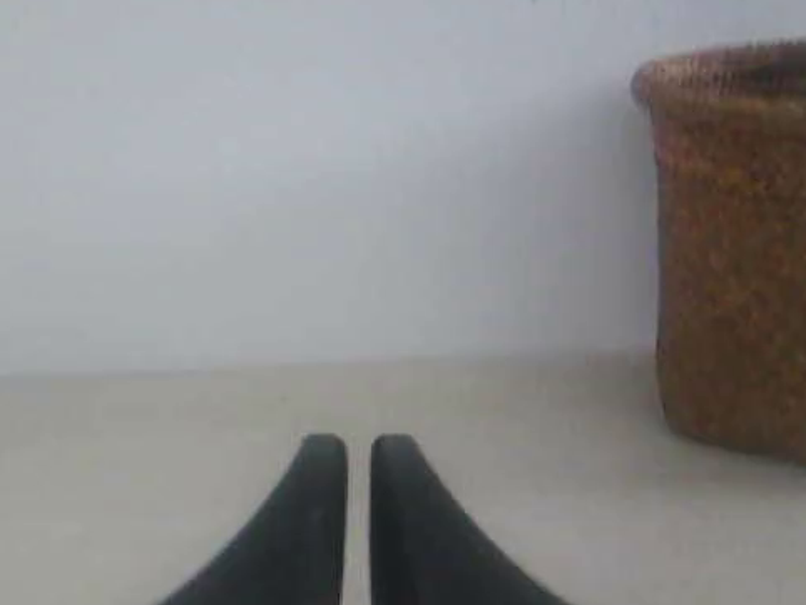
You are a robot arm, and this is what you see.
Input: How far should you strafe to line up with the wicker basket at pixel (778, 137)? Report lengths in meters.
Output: right: 0.207
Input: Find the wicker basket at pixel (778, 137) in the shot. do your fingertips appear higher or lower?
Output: lower
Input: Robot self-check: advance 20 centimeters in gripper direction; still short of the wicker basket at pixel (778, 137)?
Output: yes
